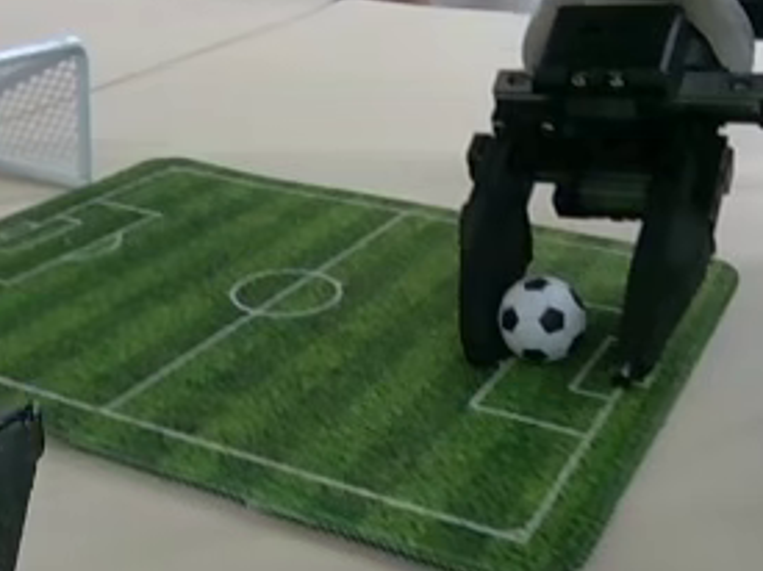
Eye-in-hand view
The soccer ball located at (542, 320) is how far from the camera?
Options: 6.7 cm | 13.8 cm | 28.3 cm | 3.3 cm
28.3 cm
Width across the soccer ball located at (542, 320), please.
2.2 cm
